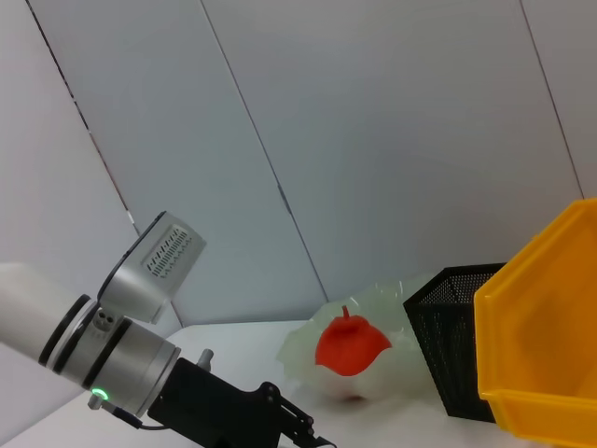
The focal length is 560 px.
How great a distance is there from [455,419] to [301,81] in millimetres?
448

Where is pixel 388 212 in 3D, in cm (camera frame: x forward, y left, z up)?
(73.3, -10.9, 1.7)

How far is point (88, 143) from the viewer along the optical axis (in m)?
1.064

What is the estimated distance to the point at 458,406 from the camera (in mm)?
483

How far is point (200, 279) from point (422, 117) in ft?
1.855

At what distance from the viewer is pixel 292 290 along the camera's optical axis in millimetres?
911

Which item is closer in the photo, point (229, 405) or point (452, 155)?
point (229, 405)

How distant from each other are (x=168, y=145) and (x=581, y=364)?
707 mm

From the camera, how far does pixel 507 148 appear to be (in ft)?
1.989

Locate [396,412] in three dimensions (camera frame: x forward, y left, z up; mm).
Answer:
(534, -87, -176)

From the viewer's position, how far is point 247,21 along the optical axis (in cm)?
74.6

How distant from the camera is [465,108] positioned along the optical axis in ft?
2.016

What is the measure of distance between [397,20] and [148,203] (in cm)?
61.1

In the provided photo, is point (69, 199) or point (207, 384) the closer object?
point (207, 384)

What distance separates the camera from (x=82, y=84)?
40.26 inches

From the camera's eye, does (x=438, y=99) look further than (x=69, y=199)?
No

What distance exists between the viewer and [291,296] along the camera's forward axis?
36.17 inches

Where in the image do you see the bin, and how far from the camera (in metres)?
(546, 345), 0.438 metres
